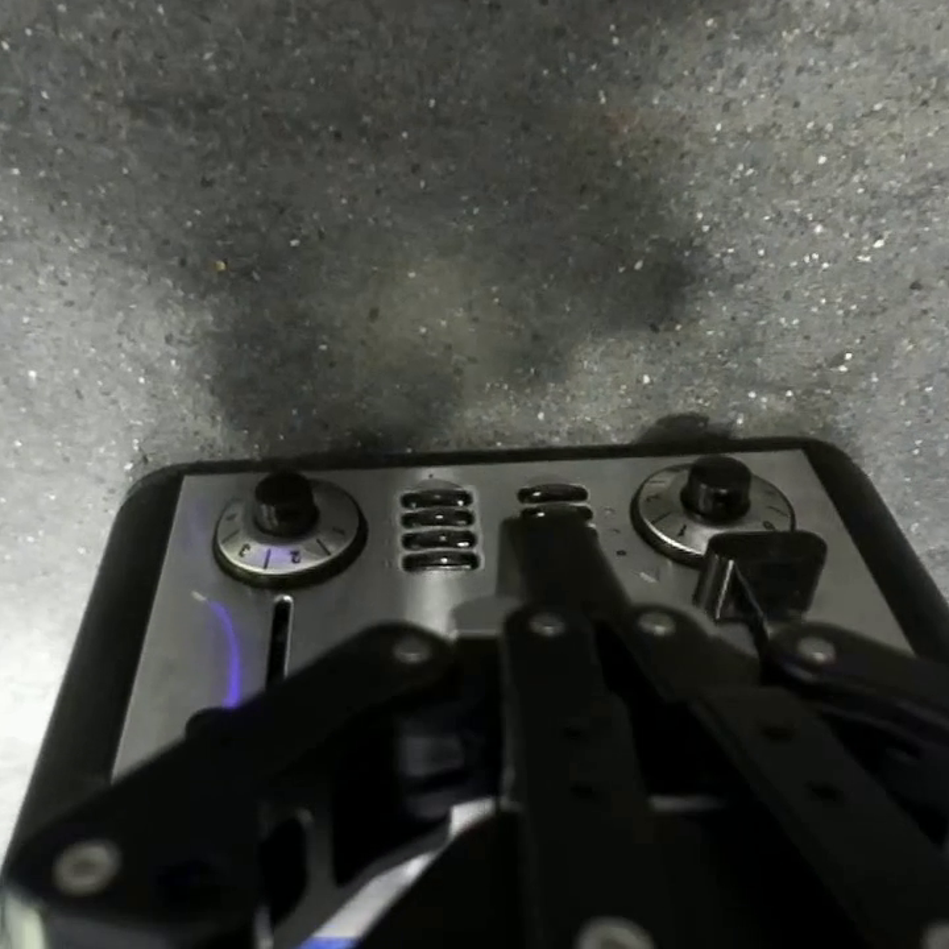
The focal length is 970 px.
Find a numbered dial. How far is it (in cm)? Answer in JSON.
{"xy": [690, 509], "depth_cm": 32.3}
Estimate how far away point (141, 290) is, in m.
0.321
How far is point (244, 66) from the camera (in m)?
0.274
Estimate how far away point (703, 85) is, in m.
0.278
